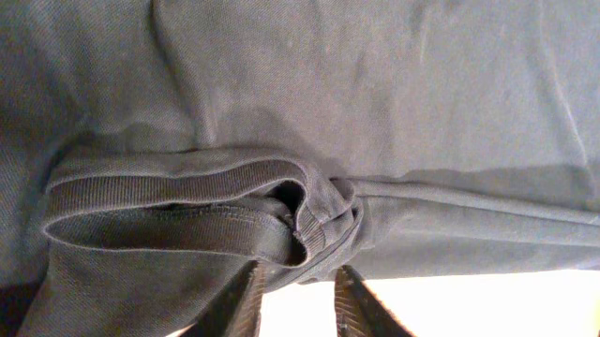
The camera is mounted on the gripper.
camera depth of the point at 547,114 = 0.27 m
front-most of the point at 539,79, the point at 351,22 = the point at 351,22
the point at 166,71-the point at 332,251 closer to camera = the point at 166,71
